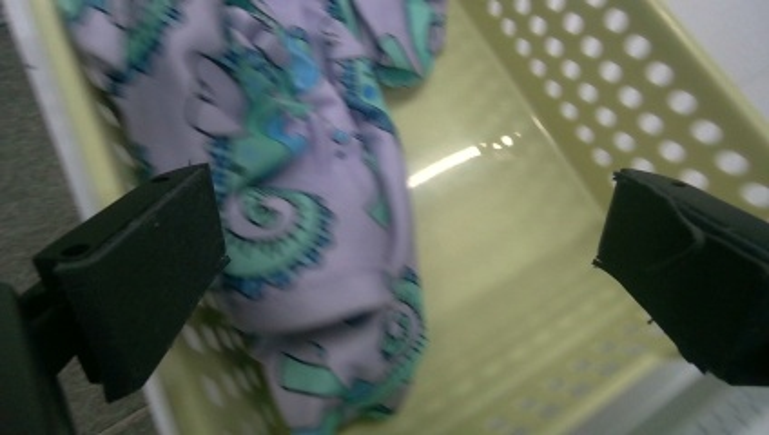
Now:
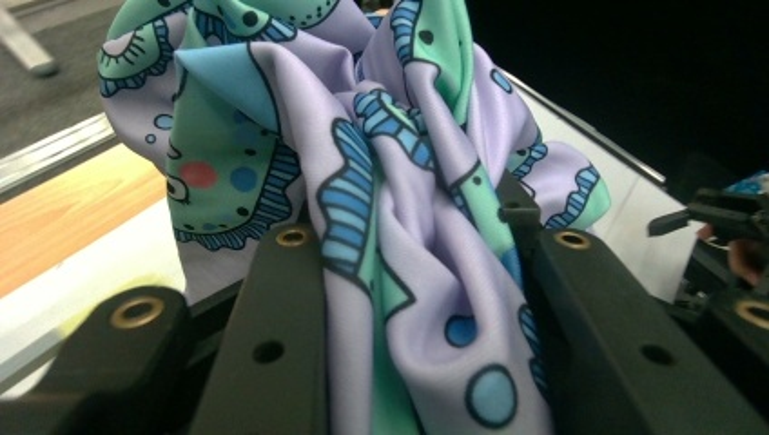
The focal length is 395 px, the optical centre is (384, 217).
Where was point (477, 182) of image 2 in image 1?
moved
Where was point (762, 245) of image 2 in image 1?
out of view
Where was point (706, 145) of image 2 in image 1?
out of view
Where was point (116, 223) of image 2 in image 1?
out of view
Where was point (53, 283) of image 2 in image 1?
out of view
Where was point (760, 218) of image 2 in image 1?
out of view
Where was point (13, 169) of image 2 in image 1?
out of view
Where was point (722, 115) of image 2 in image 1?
out of view
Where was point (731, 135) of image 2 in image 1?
out of view
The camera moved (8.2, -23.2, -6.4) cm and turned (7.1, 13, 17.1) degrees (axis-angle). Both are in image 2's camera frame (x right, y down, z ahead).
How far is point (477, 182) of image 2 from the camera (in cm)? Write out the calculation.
Same point in image 1: it moved, so can't triangulate
Depth by eye ≈ 8.3 cm
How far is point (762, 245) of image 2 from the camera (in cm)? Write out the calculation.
Same point in image 1: out of view, so can't triangulate
Depth by eye ≈ 38.4 cm
